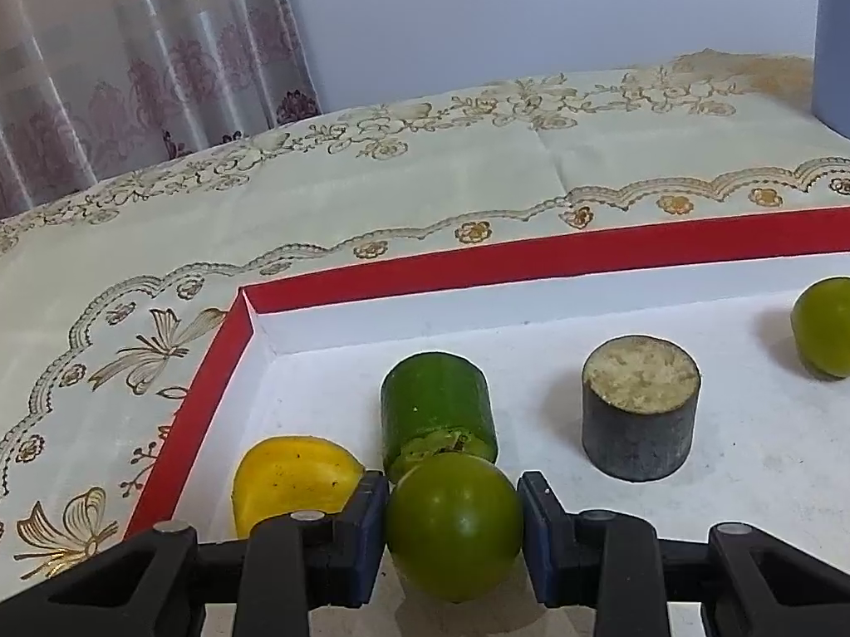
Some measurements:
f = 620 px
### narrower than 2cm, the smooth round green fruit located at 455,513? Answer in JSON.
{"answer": false}

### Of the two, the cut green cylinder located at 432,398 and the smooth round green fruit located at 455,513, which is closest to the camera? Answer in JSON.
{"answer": "smooth round green fruit"}

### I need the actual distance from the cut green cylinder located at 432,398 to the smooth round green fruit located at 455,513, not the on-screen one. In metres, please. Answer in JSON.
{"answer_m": 0.054}

